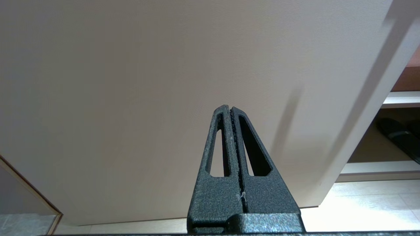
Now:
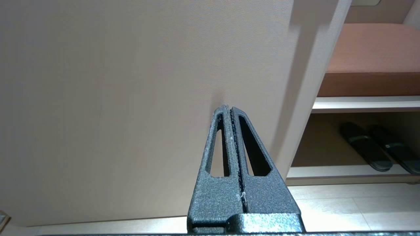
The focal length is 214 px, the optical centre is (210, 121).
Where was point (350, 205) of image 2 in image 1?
[397, 201]
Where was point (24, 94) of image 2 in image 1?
[104, 93]
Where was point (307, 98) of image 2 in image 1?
[381, 94]
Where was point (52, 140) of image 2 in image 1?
[121, 139]
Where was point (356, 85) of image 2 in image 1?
[416, 79]
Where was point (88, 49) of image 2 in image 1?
[178, 46]
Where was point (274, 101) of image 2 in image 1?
[349, 97]
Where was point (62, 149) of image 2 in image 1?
[128, 148]
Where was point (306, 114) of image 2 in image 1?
[376, 109]
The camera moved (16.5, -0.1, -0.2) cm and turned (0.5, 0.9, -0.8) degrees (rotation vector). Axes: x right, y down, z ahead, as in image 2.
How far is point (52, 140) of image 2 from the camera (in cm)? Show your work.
Match in image 1: (121, 139)
Lens distortion: small
Corrected for the turn = (121, 139) rotated by (-0.5, -0.9, 0.8) degrees = (117, 140)
Disparity in x = 117 - 52 = 65 px
Pixels from centre = 117 - 210 = -93 px
Depth = (focal length * move right - pixels from centre * move ahead) / disparity = (214 * 16.5 - (-93) * (-0.2)) / 65 = (3531 - 18.6) / 65 = 3512.4 / 65 = 54.0 cm
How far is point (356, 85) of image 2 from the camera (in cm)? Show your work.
Match in image 1: (416, 79)
Lens distortion: small
Corrected for the turn = (416, 79) rotated by (-0.5, -0.9, 0.8) degrees = (410, 84)
Disparity in x = 410 - 356 = 54 px
Pixels from centre = 410 - 210 = 200 px
Depth = (focal length * move right - pixels from centre * move ahead) / disparity = (214 * 16.5 - 200 * (-0.2)) / 54 = (3531 - (-40)) / 54 = 3571 / 54 = 66.1 cm
